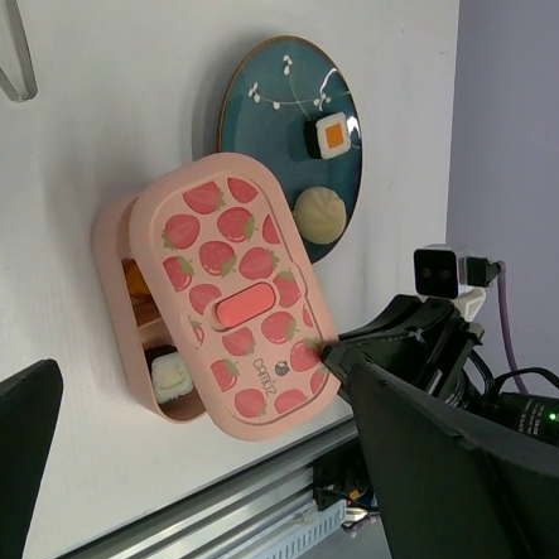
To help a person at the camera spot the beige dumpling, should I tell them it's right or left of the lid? Right.
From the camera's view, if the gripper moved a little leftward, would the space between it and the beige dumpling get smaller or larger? Larger.
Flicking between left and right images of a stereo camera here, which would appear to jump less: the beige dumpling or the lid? The beige dumpling.
